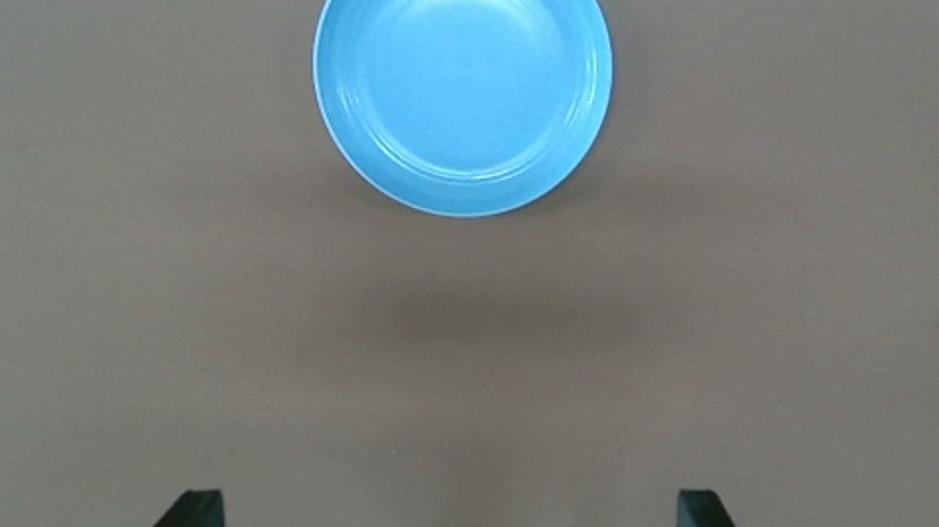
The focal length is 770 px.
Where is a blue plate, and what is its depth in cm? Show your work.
Location: (462, 40)
Opposite edges: (313, 65), (611, 65)
Size in pixels = 611 - 313 = 298 px
True size ≈ 19.6 cm
Distance = focal length · true size / size in pixels = 770 · 19.6 / 298 = 50.6 cm
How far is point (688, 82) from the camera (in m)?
0.528
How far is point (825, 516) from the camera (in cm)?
61.7
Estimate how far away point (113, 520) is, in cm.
63.6
